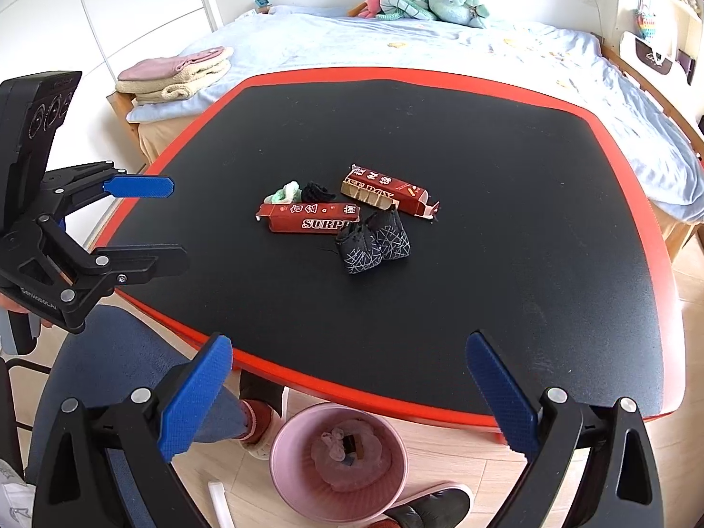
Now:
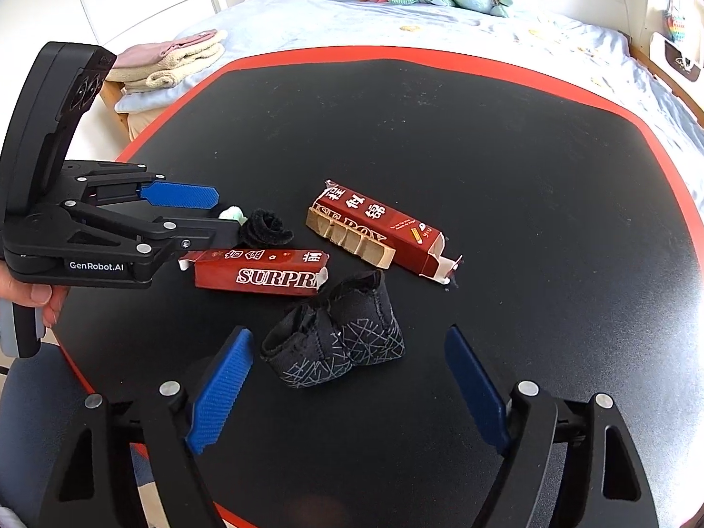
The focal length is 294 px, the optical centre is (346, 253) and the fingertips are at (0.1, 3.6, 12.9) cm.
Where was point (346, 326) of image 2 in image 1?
[378, 231]
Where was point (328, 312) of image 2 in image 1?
[367, 226]
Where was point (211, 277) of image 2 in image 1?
[283, 225]
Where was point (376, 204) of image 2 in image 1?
[385, 176]
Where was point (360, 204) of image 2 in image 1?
[375, 177]
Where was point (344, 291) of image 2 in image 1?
[376, 214]
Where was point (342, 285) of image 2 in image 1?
[373, 214]
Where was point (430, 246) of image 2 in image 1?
[419, 197]
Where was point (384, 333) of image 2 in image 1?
[399, 235]
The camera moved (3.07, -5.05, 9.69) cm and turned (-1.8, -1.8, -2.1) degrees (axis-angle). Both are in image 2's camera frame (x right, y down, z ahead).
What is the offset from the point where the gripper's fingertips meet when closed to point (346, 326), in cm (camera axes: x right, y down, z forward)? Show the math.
Match in image 1: (378, 231)
Lens distortion: small
With the camera's turn undone = (378, 231) rotated by (1.8, 1.8, 2.1) degrees = (388, 223)
Shift in y = 223 - 326 = -103 px
Pixels from centre = 223 - 253 = -30 px
Depth = (focal length * move down - pixels from centre * move ahead) / shift = (294 * (-5.05) - (-30) * 9.69) / (-103) = (-1484.7 - (-290.7)) / (-103) = -1194 / (-103) = 11.6 cm
Right of the camera = (x - centre x) * depth / focal length = (346 - 346) * 11.6 / 294 = 0.0 cm
Down from the camera = (y - centre y) * depth / focal length = (326 - 253) * 11.6 / 294 = 2.9 cm
Offset = (right, down, depth) - fingertips = (0.0, 2.9, 11.6) - (0.1, 3.6, 12.9) = (-0.1, -0.7, -1.3) cm
Between the fingers? maybe
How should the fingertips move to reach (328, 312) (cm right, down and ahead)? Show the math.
Match in image 1: (367, 226)
Lens distortion: small
With the camera's turn undone = (367, 226) rotated by (1.8, 1.8, 2.1) degrees = (378, 218)
Shift in y = 218 - 312 = -94 px
Pixels from centre = 218 - 253 = -35 px
Depth = (focal length * move down - pixels from centre * move ahead) / shift = (294 * (-5.05) - (-35) * 9.69) / (-94) = (-1484.7 - (-339.15)) / (-94) = -1145.55 / (-94) = 12.2 cm
Right of the camera = (x - centre x) * depth / focal length = (328 - 346) * 12.2 / 294 = -0.7 cm
Down from the camera = (y - centre y) * depth / focal length = (312 - 253) * 12.2 / 294 = 2.4 cm
Offset = (right, down, depth) - fingertips = (-0.7, 2.4, 12.2) - (0.1, 3.6, 12.9) = (-0.8, -1.2, -0.7) cm
Between the fingers? maybe
